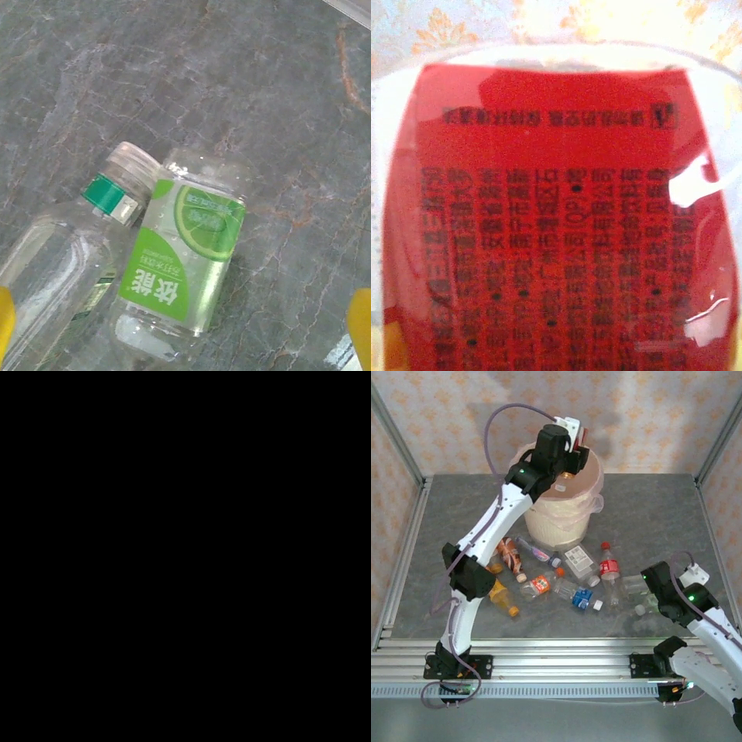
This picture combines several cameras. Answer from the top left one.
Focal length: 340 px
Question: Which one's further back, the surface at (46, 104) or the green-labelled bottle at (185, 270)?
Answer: surface at (46, 104)

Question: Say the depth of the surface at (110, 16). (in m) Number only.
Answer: 0.303

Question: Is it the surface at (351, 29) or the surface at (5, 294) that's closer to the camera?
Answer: surface at (5, 294)

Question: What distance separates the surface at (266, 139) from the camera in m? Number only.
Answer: 0.258

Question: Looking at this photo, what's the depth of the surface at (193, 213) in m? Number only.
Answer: 0.193

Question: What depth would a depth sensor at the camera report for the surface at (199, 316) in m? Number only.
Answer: 0.183

